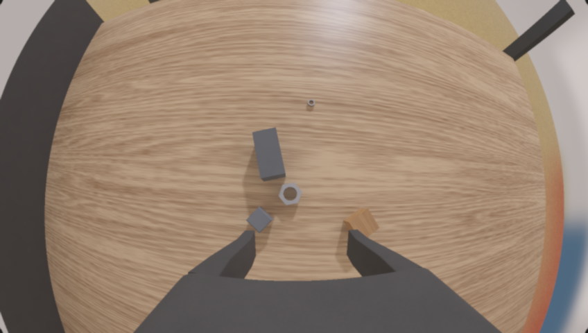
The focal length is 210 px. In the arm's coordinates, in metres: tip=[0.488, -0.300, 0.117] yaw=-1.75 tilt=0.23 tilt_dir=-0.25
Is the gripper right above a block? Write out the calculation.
Block: pixel (259, 219)
Spot straight below the gripper: (296, 227)
Gap right in the image ~ -0.044 m
Gap up in the image ~ 0.011 m
Image right, in the arm's axes = (cos(yaw), sin(yaw)) = (cos(-1.75), sin(-1.75)) = (-0.178, -0.984)
Image up, in the arm's axes = (-sin(yaw), cos(yaw)) = (0.984, -0.178)
Move = gap right * image right + gap up * image up = -0.044 * (-0.178, -0.984) + 0.011 * (0.984, -0.178) = (0.019, 0.041) m
Target = tip + move = (0.488, -0.300) + (0.019, 0.041) = (0.507, -0.259) m
Length of the move = sqrt(0.019**2 + 0.041**2) = 0.045 m
Lined up (within 0.02 m)? 0.045 >= 0.02, so no
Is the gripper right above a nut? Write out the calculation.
Nut: pixel (290, 186)
Spot straight below the gripper: (296, 227)
Gap right in the image ~ -0.007 m
Gap up in the image ~ 0.053 m
Image right, in the arm's axes = (cos(yaw), sin(yaw)) = (cos(-1.75), sin(-1.75)) = (-0.178, -0.984)
Image up, in the arm's axes = (-sin(yaw), cos(yaw)) = (0.984, -0.178)
Move = gap right * image right + gap up * image up = -0.007 * (-0.178, -0.984) + 0.053 * (0.984, -0.178) = (0.053, -0.003) m
Target = tip + move = (0.488, -0.300) + (0.053, -0.003) = (0.541, -0.303) m
Length of the move = sqrt(0.053**2 + (-0.003)**2) = 0.053 m
Lined up (within 0.02 m)? 0.053 >= 0.02, so no
